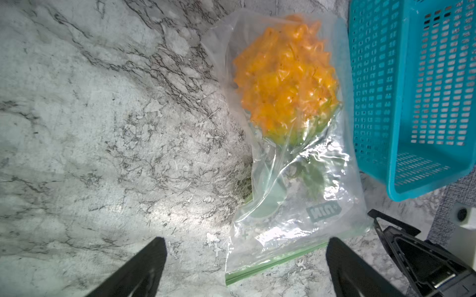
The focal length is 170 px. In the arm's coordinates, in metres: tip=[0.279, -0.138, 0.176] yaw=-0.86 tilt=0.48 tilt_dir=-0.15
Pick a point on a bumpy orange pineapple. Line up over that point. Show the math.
Bumpy orange pineapple: at (285, 82)
Spot straight below the gripper: (202, 169)
Error right in the image ≈ 0.071 m
Error up in the image ≈ 0.100 m
Image right, in the arm's axes = (cos(yaw), sin(yaw)) = (cos(-0.86), sin(-0.86)) = (0.652, -0.758)
Image up, in the arm's axes = (-sin(yaw), cos(yaw)) = (0.758, 0.652)
Move = error right * image right + error up * image up = 0.071 * (0.652, -0.758) + 0.100 * (0.758, 0.652) = (0.122, 0.011) m
Goal = tip + move = (0.279, -0.138) + (0.122, 0.011) = (0.401, -0.127) m
Length of the move = sqrt(0.122^2 + 0.011^2) = 0.122 m
Lined up to begin with (within 0.02 m)? 0.122 >= 0.02, so no
